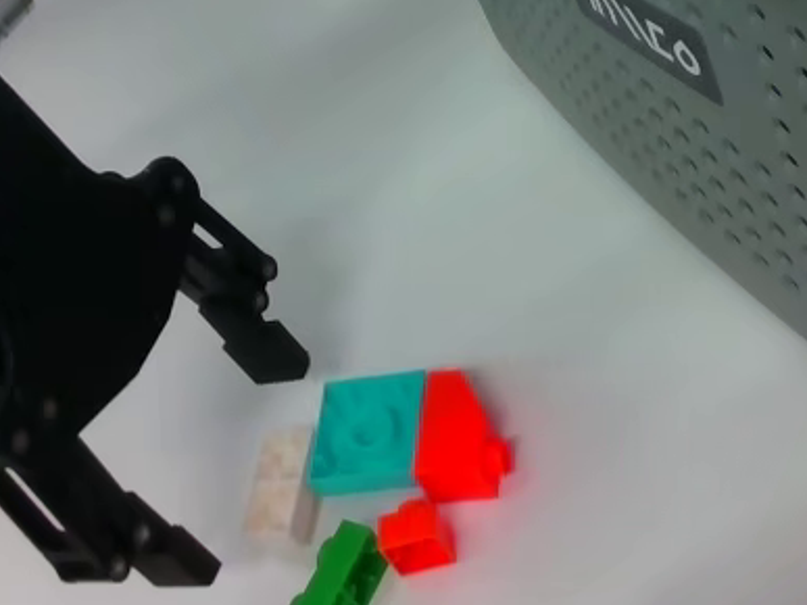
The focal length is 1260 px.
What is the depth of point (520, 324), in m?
0.361
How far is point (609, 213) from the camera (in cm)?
37.7
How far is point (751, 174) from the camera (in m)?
0.274
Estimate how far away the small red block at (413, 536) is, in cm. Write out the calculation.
Physical size ≈ 1.8 cm
Endpoints: (378, 545), (449, 527)
Size in pixels = √((449 − 378)² + (545 − 527)²) = 73 px
Depth = focal length × physical size ÷ size in pixels = 1260 × 1.8 ÷ 73 = 31.1 cm
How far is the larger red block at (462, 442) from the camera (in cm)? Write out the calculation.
Physical size ≈ 3.2 cm
Endpoints: (462, 374), (462, 499)
Size in pixels = 499 − 374 = 125 px
Depth = focal length × physical size ÷ size in pixels = 1260 × 3.2 ÷ 125 = 32.3 cm
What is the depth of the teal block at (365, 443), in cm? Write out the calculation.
Physical size ≈ 3.1 cm
Endpoints: (360, 491), (372, 379)
Size in pixels = √((372 − 360)² + (491 − 379)²) = 113 px
Depth = focal length × physical size ÷ size in pixels = 1260 × 3.1 ÷ 113 = 34.6 cm
